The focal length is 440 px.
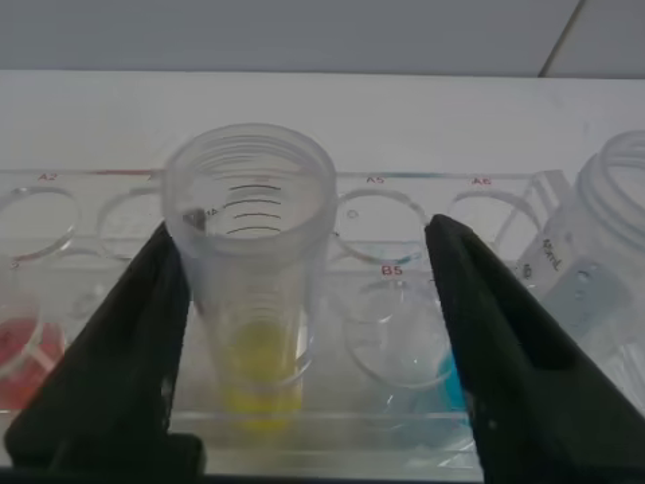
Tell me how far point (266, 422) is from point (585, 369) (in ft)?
0.379

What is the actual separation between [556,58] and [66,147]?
33.8 cm

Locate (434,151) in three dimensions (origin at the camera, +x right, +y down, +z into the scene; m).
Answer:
(0.068, -0.056, 0.277)

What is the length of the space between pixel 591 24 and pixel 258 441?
1.092 ft

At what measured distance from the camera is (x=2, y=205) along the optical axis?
0.220 m

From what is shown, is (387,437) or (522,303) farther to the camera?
(387,437)

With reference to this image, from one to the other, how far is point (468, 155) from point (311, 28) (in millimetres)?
132

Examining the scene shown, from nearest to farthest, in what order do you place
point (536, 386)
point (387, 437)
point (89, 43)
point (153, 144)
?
point (536, 386) → point (387, 437) → point (153, 144) → point (89, 43)

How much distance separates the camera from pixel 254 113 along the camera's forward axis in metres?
0.286

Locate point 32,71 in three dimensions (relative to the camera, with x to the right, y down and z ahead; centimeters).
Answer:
(-20.6, -12.2, 29.0)

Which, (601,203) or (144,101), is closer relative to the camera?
(601,203)

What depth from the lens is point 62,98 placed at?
0.281 meters

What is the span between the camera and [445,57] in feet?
1.044

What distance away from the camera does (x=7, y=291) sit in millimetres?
93

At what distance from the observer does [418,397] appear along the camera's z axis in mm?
174

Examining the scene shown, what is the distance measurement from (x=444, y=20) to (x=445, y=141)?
8.5 cm

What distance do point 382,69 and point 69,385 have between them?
30.5 cm

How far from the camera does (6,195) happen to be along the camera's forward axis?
0.738 ft

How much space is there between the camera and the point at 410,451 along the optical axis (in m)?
0.167

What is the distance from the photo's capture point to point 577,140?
0.969 ft

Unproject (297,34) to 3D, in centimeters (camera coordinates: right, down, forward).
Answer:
(-1.7, -14.0, 29.4)

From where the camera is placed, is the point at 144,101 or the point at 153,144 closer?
the point at 153,144

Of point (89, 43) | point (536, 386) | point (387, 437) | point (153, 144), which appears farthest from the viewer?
point (89, 43)
